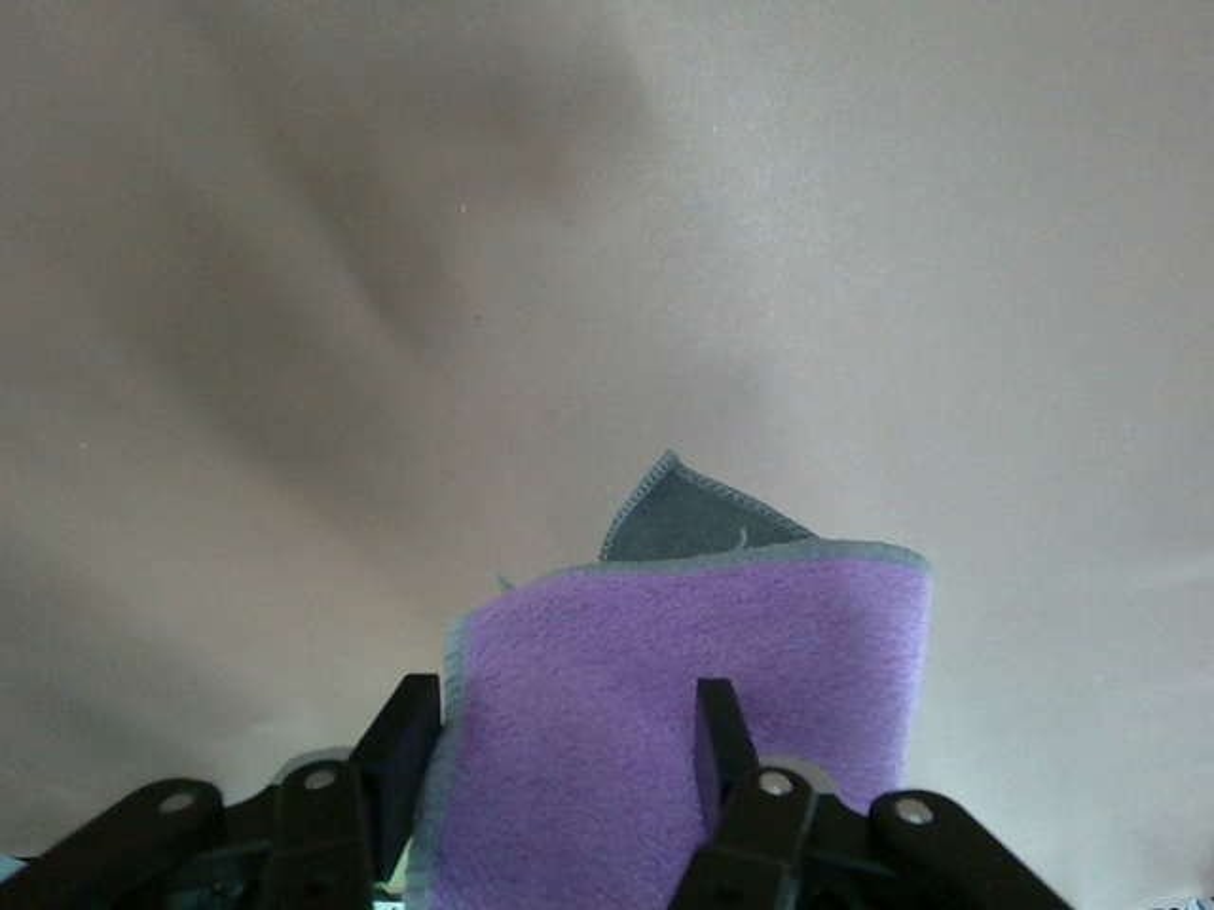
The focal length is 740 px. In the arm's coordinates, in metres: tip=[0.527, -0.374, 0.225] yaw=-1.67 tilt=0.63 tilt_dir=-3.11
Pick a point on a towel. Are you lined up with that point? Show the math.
Towel: at (558, 800)
Going straight down, the gripper lands at: (540, 277)
Error right in the image ~ -0.003 m
Error up in the image ~ -0.012 m
Image right, in the arm's axes = (cos(yaw), sin(yaw)) = (cos(-1.67), sin(-1.67)) = (-0.099, -0.995)
Image up, in the arm's axes = (-sin(yaw), cos(yaw)) = (0.995, -0.099)
Move = error right * image right + error up * image up = -0.003 * (-0.099, -0.995) + (-0.012) * (0.995, -0.099) = (-0.012, 0.004) m
Target = tip + move = (0.527, -0.374) + (-0.012, 0.004) = (0.515, -0.370) m
Length of the move = sqrt((-0.012)**2 + 0.004**2) = 0.013 m
Lined up (within 0.02 m)? 0.013 < 0.02, so yes
